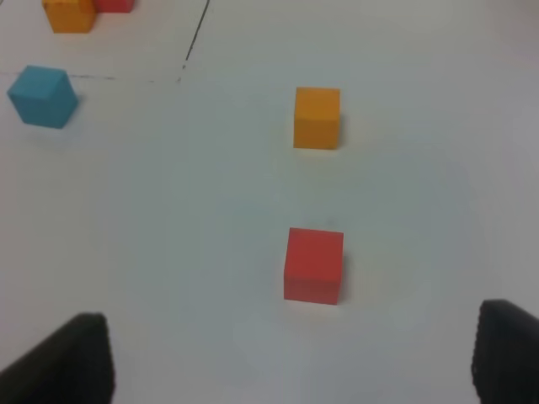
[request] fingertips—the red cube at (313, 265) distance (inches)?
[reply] Looks like 8.4in.
